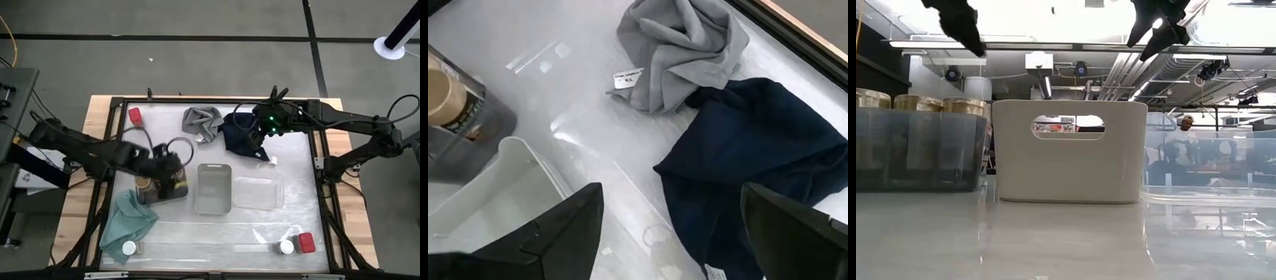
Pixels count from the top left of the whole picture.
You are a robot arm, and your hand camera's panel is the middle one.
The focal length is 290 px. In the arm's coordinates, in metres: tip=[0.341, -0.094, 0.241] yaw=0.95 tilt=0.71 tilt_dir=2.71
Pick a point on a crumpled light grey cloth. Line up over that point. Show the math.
Crumpled light grey cloth: at (678, 39)
Where the gripper would land: (690, 229)
Gap right in the picture ≈ -0.002 m
Gap up in the picture ≈ 0.211 m
Picture right, in the arm's axes = (cos(yaw), sin(yaw)) = (cos(0.95), sin(0.95)) = (0.582, 0.813)
Picture up, in the arm's axes = (-sin(yaw), cos(yaw)) = (-0.813, 0.582)
Move = gap right * picture right + gap up * picture up = -0.002 * (0.582, 0.813) + 0.211 * (-0.813, 0.582) = (-0.173, 0.121) m
Goal = tip + move = (0.341, -0.094) + (-0.173, 0.121) = (0.168, 0.027) m
Length of the move = sqrt((-0.173)^2 + 0.121^2) = 0.211 m
Lined up to begin with (within 0.02 m)? 0.211 >= 0.02, so no
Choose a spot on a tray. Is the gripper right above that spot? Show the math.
Tray: at (488, 203)
Where the gripper would land: (690, 229)
Gap right in the picture ≈ -0.260 m
Gap up in the picture ≈ 0.035 m
Picture right, in the arm's axes = (cos(yaw), sin(yaw)) = (cos(0.95), sin(0.95)) = (0.582, 0.813)
Picture up, in the arm's axes = (-sin(yaw), cos(yaw)) = (-0.813, 0.582)
Move = gap right * picture right + gap up * picture up = -0.260 * (0.582, 0.813) + 0.035 * (-0.813, 0.582) = (-0.180, -0.191) m
Goal = tip + move = (0.341, -0.094) + (-0.180, -0.191) = (0.161, -0.285) m
Length of the move = sqrt((-0.180)^2 + (-0.191)^2) = 0.262 m
Lined up (within 0.02 m)? 0.262 >= 0.02, so no
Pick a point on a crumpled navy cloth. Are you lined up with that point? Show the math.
Crumpled navy cloth: at (778, 162)
Where the gripper would land: (690, 229)
Gap right in the picture ≈ 0.090 m
Gap up in the picture ≈ 0.060 m
Picture right, in the arm's axes = (cos(yaw), sin(yaw)) = (cos(0.95), sin(0.95)) = (0.582, 0.813)
Picture up, in the arm's axes = (-sin(yaw), cos(yaw)) = (-0.813, 0.582)
Move = gap right * picture right + gap up * picture up = 0.090 * (0.582, 0.813) + 0.060 * (-0.813, 0.582) = (0.004, 0.108) m
Goal = tip + move = (0.341, -0.094) + (0.004, 0.108) = (0.345, 0.014) m
Length of the move = sqrt(0.004^2 + 0.108^2) = 0.108 m
Lined up (within 0.02 m)? 0.108 >= 0.02, so no
